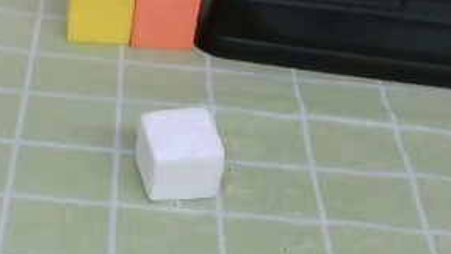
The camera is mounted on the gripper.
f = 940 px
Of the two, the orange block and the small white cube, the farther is the orange block.
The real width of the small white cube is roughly 4 centimetres.
